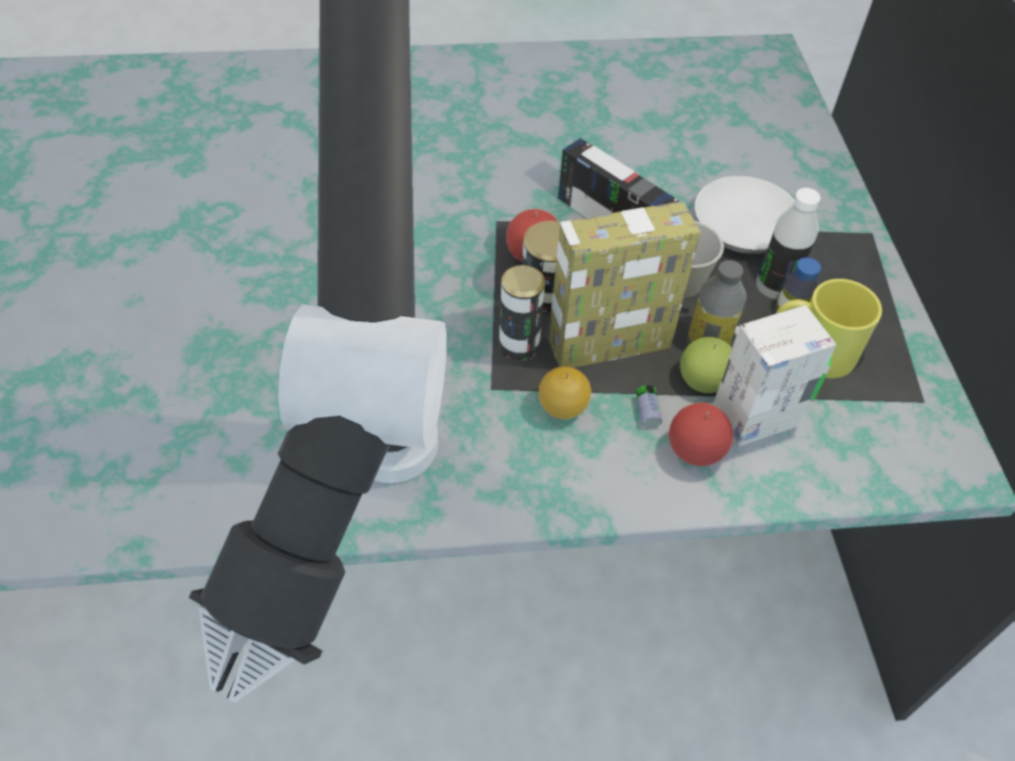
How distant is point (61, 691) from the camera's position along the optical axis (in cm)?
181.1

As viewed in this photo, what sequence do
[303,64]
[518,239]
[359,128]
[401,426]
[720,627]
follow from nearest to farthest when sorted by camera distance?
[401,426] → [359,128] → [518,239] → [303,64] → [720,627]

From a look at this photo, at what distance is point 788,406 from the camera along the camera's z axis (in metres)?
1.174

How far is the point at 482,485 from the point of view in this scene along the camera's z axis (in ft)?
3.818

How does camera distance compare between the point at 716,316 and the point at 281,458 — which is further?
the point at 716,316

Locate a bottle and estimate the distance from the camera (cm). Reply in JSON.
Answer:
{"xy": [789, 243], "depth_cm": 127.9}

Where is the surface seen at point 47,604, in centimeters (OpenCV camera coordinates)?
(-91.6, 44.7, 191.3)

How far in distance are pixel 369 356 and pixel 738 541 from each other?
1602 millimetres

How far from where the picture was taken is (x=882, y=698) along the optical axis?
6.071 ft

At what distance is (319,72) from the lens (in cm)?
67.9

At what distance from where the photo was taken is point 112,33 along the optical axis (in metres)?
3.097

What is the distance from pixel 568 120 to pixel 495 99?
0.132 m

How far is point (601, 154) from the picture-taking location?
1395mm

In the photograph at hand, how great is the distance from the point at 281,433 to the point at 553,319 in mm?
375

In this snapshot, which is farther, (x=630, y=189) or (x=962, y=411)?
(x=630, y=189)

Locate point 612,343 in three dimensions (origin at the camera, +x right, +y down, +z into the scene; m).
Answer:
(0.136, -0.049, 1.255)

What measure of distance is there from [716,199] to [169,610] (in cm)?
131.3

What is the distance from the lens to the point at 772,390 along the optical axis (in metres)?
1.125
